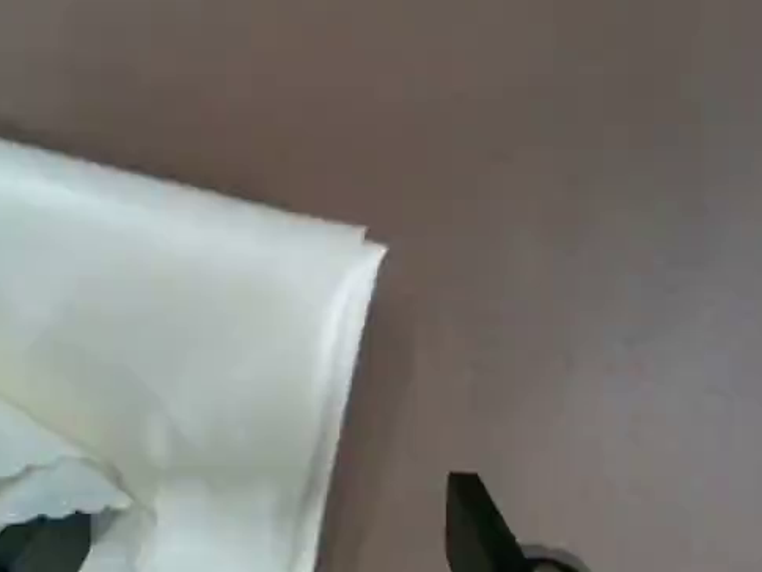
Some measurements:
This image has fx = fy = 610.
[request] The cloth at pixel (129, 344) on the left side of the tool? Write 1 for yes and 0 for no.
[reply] 1
